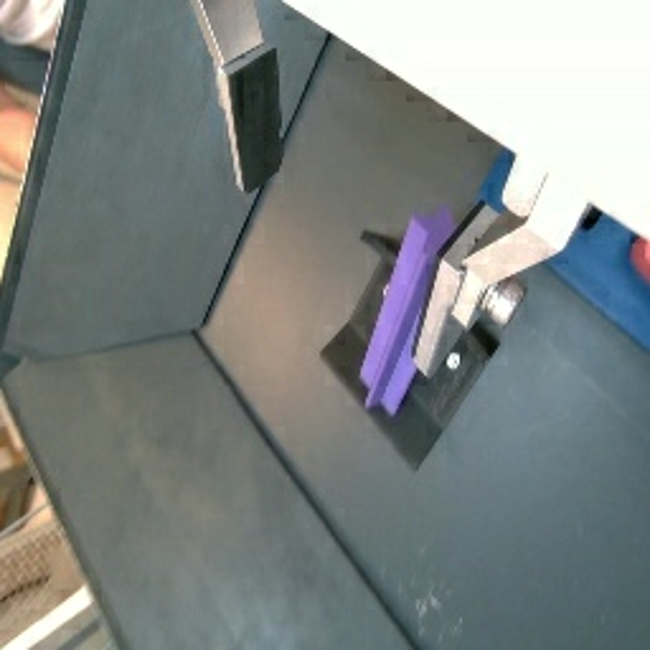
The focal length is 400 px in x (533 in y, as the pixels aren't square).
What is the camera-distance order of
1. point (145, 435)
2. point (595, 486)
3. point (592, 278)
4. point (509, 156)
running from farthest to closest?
1. point (145, 435)
2. point (595, 486)
3. point (509, 156)
4. point (592, 278)

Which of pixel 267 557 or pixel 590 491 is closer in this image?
pixel 590 491

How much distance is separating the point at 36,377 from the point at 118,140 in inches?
9.80

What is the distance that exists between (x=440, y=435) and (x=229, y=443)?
23.5 centimetres

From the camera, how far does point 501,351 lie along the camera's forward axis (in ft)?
1.114

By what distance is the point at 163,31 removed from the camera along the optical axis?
1.230 ft

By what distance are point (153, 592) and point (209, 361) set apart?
19.8cm

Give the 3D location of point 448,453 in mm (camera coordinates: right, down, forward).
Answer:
(121, 89, 366)

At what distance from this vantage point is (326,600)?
15.64 inches

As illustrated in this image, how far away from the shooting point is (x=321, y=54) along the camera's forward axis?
406mm

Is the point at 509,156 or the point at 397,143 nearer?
the point at 509,156

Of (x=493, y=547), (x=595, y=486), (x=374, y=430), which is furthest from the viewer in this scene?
(x=374, y=430)

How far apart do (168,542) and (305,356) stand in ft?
0.675

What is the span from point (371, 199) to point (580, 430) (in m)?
0.233

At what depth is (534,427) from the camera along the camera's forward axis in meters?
0.330

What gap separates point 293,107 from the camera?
1.366 ft

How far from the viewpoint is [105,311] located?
47.9 cm

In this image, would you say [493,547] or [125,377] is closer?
[493,547]

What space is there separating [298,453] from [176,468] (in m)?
0.138

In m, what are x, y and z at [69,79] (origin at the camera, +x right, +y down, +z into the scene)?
(-0.242, -0.179, 0.383)

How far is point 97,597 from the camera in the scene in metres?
0.397

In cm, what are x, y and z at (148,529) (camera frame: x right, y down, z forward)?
(-18.0, 16.3, 41.9)

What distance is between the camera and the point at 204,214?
1.469 ft
